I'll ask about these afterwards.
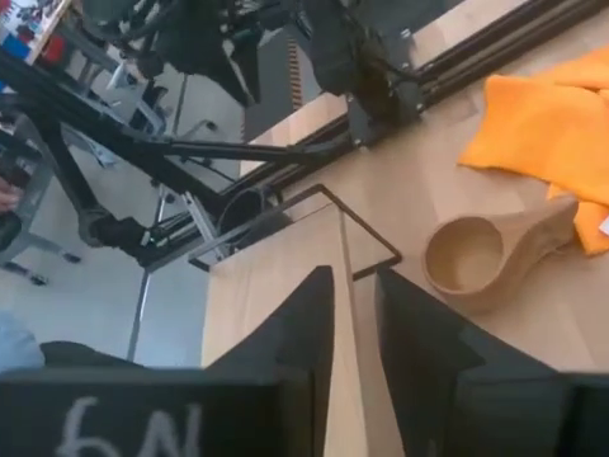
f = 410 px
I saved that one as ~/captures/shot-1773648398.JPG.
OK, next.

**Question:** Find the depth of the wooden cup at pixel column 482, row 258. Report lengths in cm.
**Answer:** 43.3 cm

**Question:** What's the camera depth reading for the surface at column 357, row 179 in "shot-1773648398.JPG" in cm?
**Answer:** 64.9 cm

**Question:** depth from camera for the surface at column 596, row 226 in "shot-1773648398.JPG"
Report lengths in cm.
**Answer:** 38.7 cm

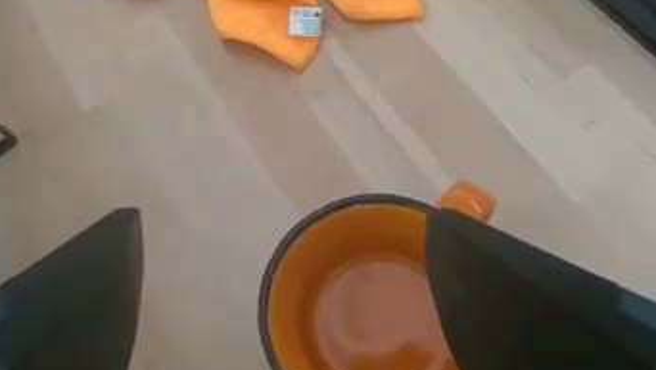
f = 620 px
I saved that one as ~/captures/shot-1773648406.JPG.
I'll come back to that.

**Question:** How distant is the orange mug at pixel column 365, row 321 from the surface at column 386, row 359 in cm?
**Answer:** 2.4 cm

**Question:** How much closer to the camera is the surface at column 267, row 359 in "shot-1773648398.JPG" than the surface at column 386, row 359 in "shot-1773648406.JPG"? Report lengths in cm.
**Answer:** 31.2 cm

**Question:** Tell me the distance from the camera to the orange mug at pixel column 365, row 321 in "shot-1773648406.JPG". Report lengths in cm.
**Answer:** 38.2 cm

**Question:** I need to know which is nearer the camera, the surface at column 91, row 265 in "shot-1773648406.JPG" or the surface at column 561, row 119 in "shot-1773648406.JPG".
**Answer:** the surface at column 91, row 265 in "shot-1773648406.JPG"

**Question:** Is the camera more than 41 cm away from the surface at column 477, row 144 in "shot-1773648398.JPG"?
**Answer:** yes

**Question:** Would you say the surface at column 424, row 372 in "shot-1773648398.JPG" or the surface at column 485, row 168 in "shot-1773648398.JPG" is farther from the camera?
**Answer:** the surface at column 485, row 168 in "shot-1773648398.JPG"

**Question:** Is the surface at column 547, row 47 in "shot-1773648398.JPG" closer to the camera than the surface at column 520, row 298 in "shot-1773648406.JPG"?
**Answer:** no

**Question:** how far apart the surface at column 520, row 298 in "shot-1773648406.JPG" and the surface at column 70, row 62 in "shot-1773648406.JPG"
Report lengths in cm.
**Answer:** 47.2 cm

